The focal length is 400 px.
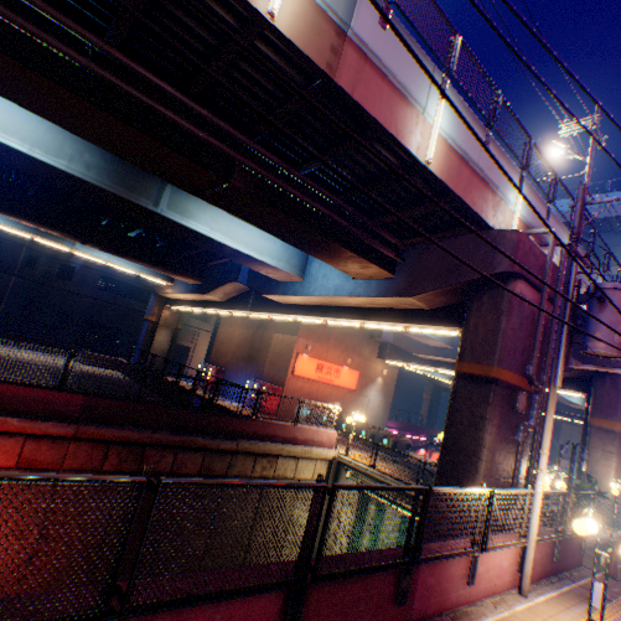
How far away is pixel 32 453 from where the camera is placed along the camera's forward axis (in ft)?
39.2

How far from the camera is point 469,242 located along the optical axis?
1287 centimetres

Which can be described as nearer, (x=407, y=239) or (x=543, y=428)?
(x=543, y=428)

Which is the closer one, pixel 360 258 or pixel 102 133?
pixel 102 133

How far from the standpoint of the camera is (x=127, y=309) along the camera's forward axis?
44.3m

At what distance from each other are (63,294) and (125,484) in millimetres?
45073

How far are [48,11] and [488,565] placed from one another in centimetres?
1401

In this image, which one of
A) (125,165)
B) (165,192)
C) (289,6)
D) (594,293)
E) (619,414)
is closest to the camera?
(289,6)

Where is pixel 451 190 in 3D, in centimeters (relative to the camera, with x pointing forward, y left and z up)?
(1089, -388, 331)

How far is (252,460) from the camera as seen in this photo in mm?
16947

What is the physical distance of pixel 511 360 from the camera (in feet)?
39.1

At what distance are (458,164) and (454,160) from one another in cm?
20

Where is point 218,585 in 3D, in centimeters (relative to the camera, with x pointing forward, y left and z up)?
(446, 102, -307)

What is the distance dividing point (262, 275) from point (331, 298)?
5.89 metres

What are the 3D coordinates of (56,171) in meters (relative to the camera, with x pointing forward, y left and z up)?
(12.86, 8.31, 4.55)

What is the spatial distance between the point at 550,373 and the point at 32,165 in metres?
16.5

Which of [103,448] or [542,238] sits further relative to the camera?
[542,238]

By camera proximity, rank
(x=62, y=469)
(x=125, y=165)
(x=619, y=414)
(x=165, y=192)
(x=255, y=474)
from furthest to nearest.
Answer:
(x=619, y=414)
(x=255, y=474)
(x=165, y=192)
(x=125, y=165)
(x=62, y=469)

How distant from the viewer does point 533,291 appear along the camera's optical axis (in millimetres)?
12768

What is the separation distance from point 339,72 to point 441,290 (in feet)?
25.5

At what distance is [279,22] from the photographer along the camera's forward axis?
710cm

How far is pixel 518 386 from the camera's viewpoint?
40.4ft

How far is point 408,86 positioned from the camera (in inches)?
373
